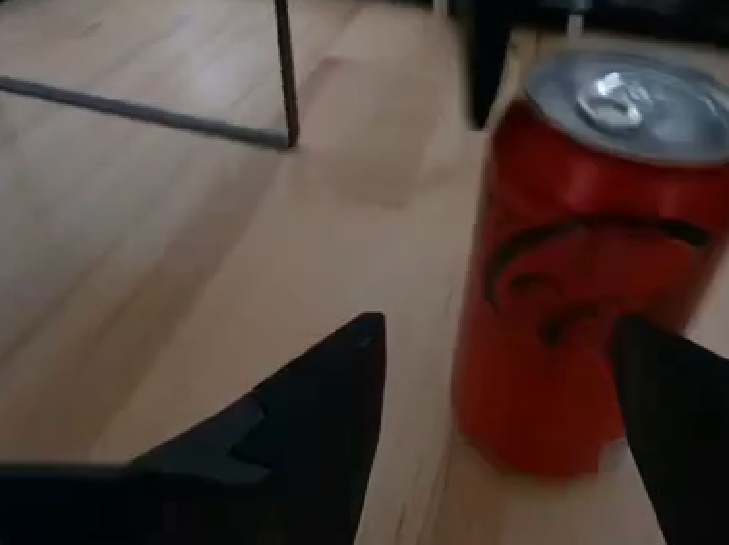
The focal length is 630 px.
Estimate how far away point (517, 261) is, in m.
0.149
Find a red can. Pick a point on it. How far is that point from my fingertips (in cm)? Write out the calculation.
Where the fingertips would meet: at (505, 347), depth ≈ 11.0 cm
Red can: at (600, 252), depth ≈ 13.7 cm
Forward = object depth − fingertip depth = 13.7 − 11.0 = 2.7 cm
Right of the fingertips ≈ 2.3 cm
Down from the fingertips ≈ -1.6 cm
Total distance = √(forward² + right² + down²) = √(2.7² + 2.3² + (-1.6)²) = 3.9 cm
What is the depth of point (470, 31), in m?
0.133
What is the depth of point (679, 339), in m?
0.093
